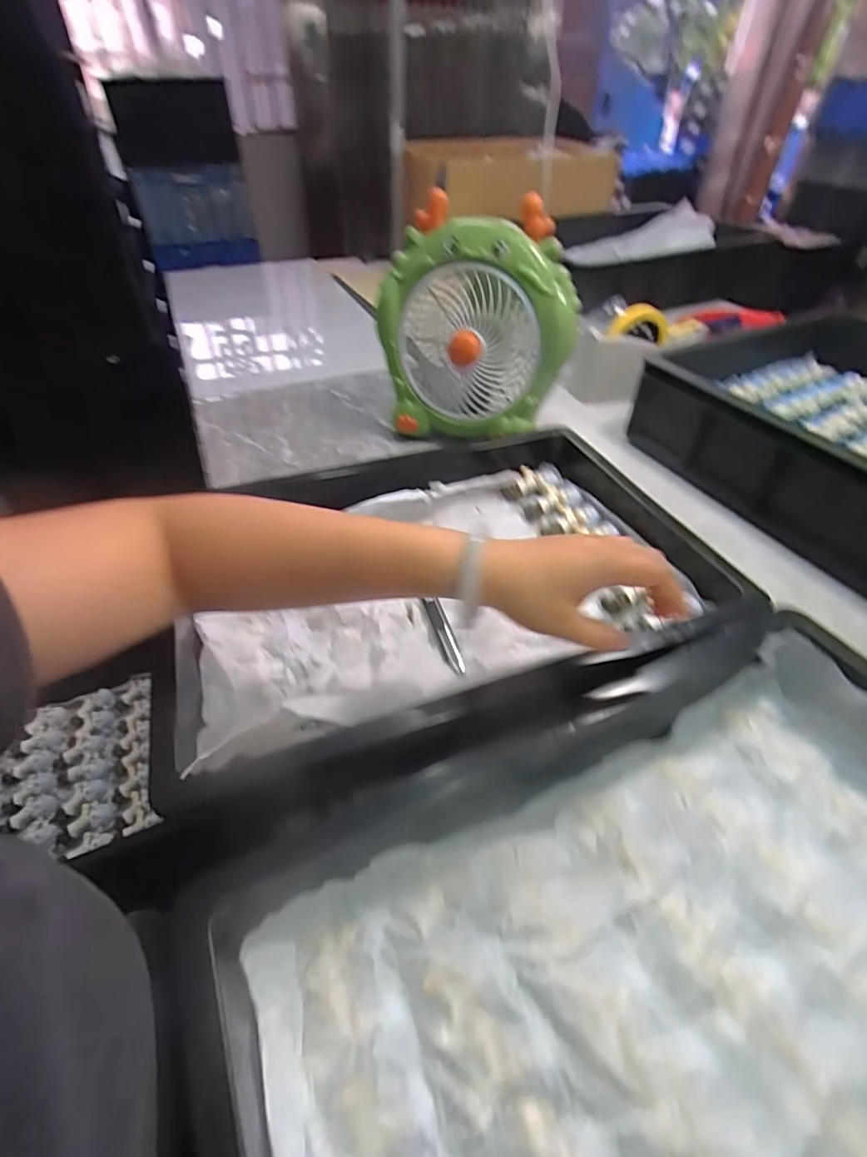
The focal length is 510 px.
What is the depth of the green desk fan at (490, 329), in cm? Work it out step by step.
Endpoints: (436, 186), (436, 436)
True span ≈ 33.2 cm
Span in the image = 436 − 186 = 250 px
Depth = focal length × true span ÷ span in the image = 510 × 33.2 ÷ 250 = 67.7 cm
